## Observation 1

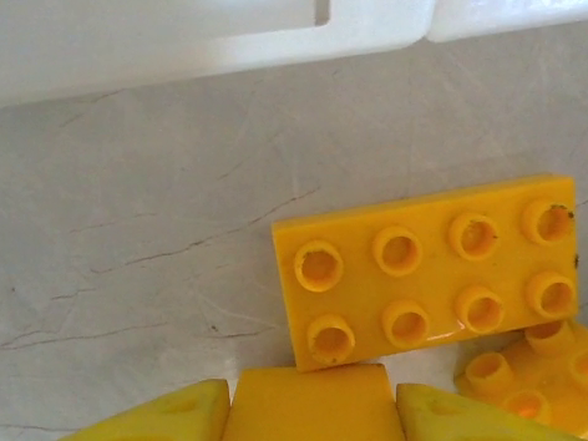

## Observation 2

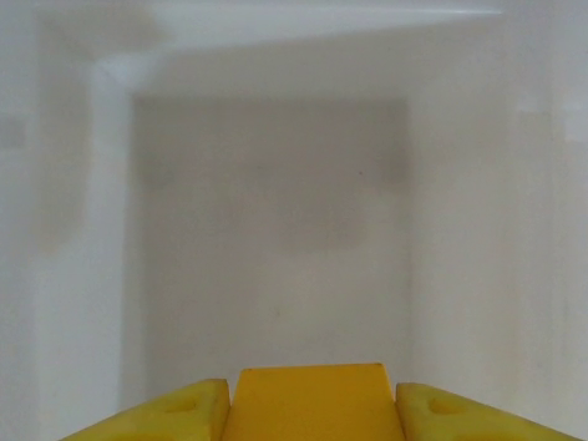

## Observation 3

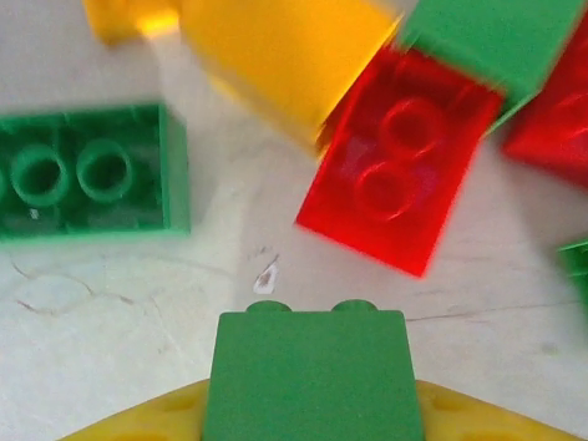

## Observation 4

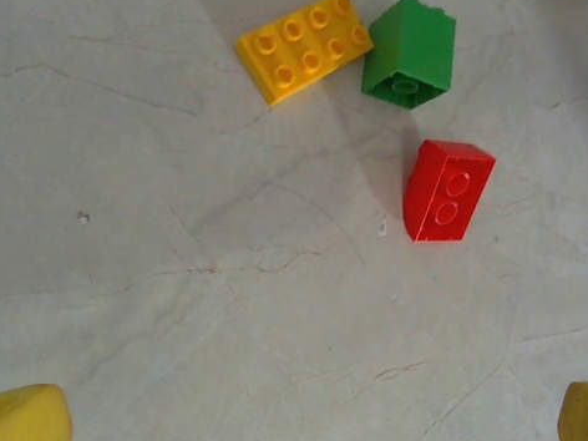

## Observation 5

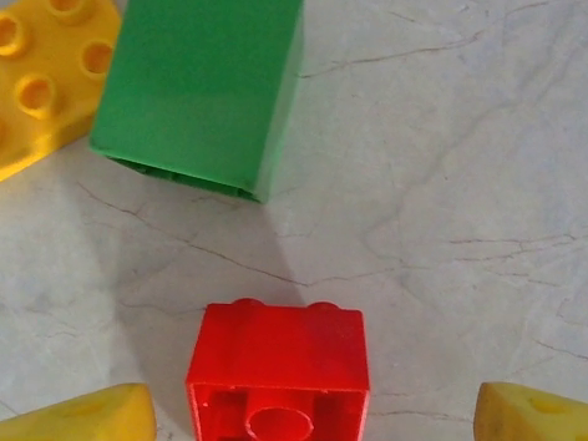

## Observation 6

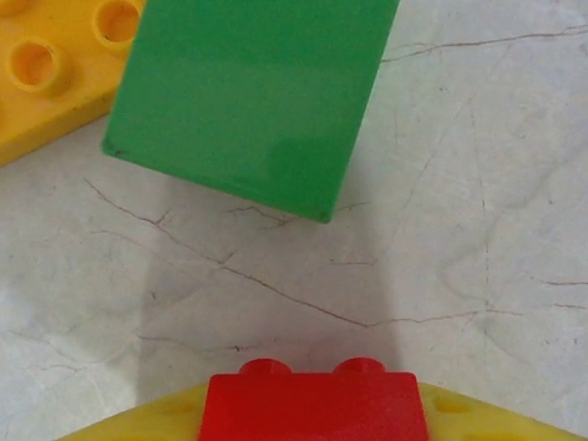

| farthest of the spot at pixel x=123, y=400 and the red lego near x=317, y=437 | spot at pixel x=123, y=400 |
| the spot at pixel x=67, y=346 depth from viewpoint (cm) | 9.6 |
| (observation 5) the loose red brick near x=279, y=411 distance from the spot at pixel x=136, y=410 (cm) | 2.6 |
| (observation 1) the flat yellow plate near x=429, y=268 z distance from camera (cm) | 9.8 |
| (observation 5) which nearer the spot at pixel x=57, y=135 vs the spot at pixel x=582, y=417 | spot at pixel x=582, y=417 |
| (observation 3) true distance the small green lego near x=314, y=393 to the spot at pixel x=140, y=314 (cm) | 8.0 |
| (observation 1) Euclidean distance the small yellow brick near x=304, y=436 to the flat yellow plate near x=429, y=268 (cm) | 4.0 |
